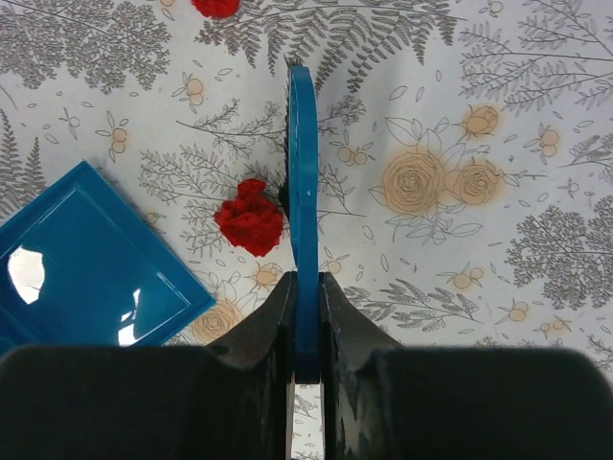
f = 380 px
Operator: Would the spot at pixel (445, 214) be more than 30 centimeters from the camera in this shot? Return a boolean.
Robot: false
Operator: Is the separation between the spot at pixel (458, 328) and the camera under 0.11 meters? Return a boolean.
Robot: false
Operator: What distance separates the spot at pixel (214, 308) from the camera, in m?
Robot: 0.27 meters
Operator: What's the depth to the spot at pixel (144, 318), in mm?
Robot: 274 millimeters
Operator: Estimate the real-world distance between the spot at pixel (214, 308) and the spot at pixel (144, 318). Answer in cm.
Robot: 5 centimeters
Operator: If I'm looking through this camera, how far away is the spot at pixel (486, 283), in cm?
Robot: 26 centimeters
